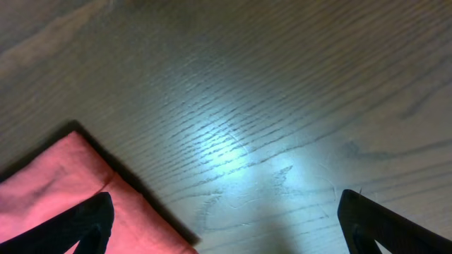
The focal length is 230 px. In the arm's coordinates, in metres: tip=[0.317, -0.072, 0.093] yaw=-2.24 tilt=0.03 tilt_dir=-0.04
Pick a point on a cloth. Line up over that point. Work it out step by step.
Cloth: pixel (68, 175)
Where the gripper would land: (226, 117)
Error right in the image ≈ -0.150 m
Error up in the image ≈ -0.059 m
Image right, in the arm's axes = (cos(yaw), sin(yaw)) = (cos(-2.24), sin(-2.24)) = (-0.620, -0.784)
Image up, in the arm's axes = (-sin(yaw), cos(yaw)) = (0.784, -0.620)
Move = error right × image right + error up × image up = -0.150 × (-0.620, -0.784) + (-0.059) × (0.784, -0.620) = (0.047, 0.154) m
Target = tip + move = (0.317, -0.072) + (0.047, 0.154) = (0.364, 0.082) m
Distance to move = √(0.047² + 0.154²) = 0.161 m
Lined up to begin with (within 0.02 m)? 0.161 ≥ 0.02, so no
